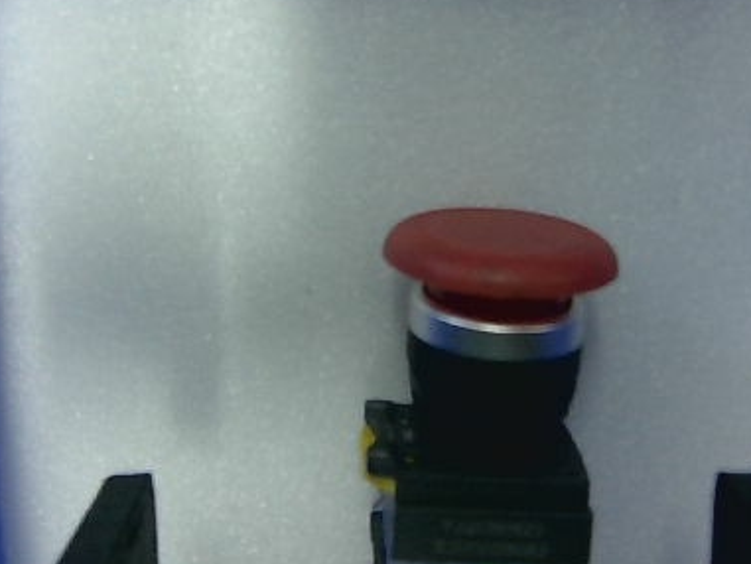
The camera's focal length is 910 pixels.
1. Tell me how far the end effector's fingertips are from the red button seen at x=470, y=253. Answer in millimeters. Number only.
45
